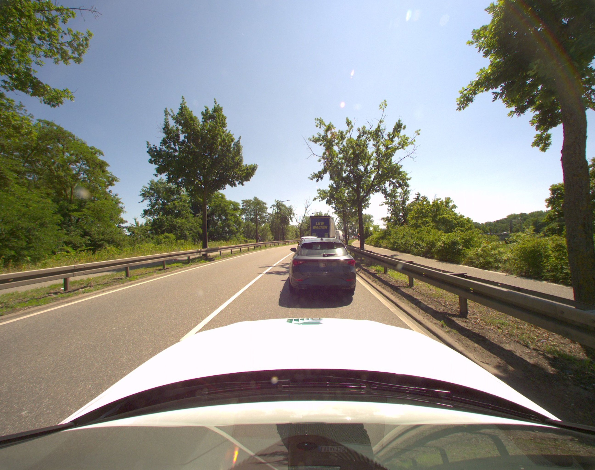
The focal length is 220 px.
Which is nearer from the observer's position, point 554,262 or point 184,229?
point 554,262

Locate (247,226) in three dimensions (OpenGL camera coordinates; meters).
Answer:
(-13.08, 1.66, -53.64)

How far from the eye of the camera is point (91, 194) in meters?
20.0

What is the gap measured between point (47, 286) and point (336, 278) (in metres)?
8.84

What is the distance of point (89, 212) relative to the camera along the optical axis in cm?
1973

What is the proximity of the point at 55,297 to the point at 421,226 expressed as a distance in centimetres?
1961

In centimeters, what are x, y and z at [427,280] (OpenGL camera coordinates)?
(246, -90, -435)

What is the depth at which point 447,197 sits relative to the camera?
1879 centimetres

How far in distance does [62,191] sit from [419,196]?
38.3 meters

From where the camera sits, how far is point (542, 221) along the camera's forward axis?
37.9 ft

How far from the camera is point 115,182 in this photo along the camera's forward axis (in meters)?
22.5

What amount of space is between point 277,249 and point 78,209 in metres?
18.4

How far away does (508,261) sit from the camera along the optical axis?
23.5 ft

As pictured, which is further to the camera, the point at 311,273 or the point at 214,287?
the point at 214,287

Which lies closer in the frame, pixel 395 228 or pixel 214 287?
pixel 214 287

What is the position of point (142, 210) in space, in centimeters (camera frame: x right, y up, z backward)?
(-2251, 323, -3151)

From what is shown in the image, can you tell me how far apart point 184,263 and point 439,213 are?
18480mm

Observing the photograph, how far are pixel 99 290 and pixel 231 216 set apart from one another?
39794mm

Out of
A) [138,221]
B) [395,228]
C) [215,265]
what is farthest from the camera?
[138,221]

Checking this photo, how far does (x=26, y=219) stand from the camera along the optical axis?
1232cm

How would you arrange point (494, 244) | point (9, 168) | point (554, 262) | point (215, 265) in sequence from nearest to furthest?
point (554, 262), point (494, 244), point (215, 265), point (9, 168)

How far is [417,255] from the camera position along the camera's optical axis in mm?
12907

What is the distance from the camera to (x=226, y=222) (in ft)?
141
